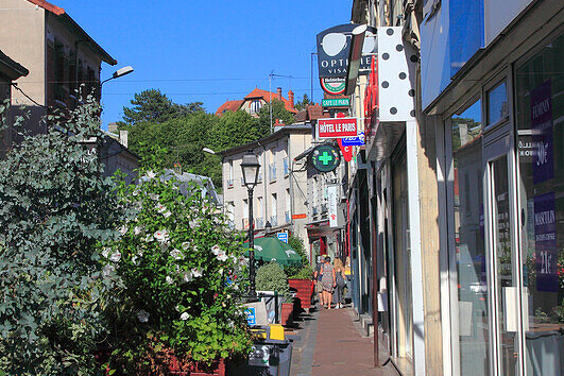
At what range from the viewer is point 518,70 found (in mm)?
6600

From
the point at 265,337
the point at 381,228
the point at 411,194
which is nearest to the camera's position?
the point at 265,337

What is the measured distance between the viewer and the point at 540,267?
20.1 ft

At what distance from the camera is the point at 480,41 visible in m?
6.94

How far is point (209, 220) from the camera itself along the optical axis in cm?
718

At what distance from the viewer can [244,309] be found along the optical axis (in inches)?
285

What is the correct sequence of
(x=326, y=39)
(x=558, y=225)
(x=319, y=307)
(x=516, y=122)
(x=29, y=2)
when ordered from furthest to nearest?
(x=319, y=307) → (x=29, y=2) → (x=326, y=39) → (x=516, y=122) → (x=558, y=225)

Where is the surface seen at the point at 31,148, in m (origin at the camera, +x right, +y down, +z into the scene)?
(-1.65, -0.26, 6.17)

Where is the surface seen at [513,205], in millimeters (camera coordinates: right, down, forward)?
(1607, 120, 6774)

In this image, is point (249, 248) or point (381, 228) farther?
point (381, 228)

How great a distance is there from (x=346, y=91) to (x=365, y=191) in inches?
108

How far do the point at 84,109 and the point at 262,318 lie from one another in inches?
206

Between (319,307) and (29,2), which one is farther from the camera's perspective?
(319,307)

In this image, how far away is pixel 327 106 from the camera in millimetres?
24869

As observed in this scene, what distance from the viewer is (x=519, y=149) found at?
6.54 metres

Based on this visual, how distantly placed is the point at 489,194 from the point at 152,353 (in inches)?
114

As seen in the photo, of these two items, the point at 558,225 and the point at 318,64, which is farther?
the point at 318,64

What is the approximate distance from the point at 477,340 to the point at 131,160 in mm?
40908

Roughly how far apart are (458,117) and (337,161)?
18.8m

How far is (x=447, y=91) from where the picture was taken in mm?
8812

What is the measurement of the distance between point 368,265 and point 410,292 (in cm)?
1151

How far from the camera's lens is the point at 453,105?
9.28 meters

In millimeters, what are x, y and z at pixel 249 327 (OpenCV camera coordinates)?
(-268, 1124, 7713)
